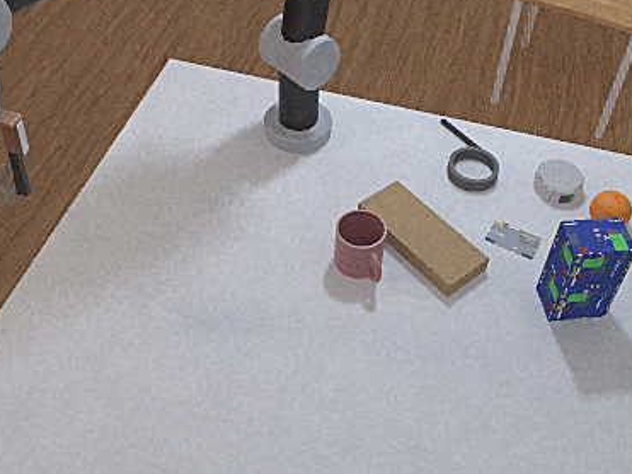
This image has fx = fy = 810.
Question: the camera and the mug at pixel (360, 234) less than 1 m apart? Reply YES or NO.
Answer: NO

Question: How far is the mug at pixel (360, 234) away from the box at pixel (585, 268)? Round it. Reply in plain English.
Answer: A straight line from the mug at pixel (360, 234) to the box at pixel (585, 268) would be 0.4 m long.

Question: What's the camera's distance to the card at pixel (513, 239)? Round it. Reply in plain English.
Answer: From the lens, the card at pixel (513, 239) is about 1.4 m away.

Question: How far from the camera would you say the box at pixel (585, 268) is? Round it. Reply in plain English.
Answer: The range from the camera to the box at pixel (585, 268) is 1.2 m.

Question: is the spot at (367, 219) behind the spot at (353, 80) depth-wise
Reply YES or NO.
Answer: NO

Question: Identify whichever of the spot at (511, 345) and the spot at (310, 106) lies farther from the camera. Reply in plain English.
Answer: Depth comparison of the spot at (511, 345) and the spot at (310, 106): the farther is the spot at (310, 106).

Question: I'd like the distance from the camera to the spot at (270, 55). Round it. Reply in plain English.
Answer: From the lens, the spot at (270, 55) is about 1.4 m away.

Question: For this image, determine the depth of the spot at (542, 186). Round it. Reply in plain English.
Answer: The spot at (542, 186) lies at roughly 1.4 m from the camera.

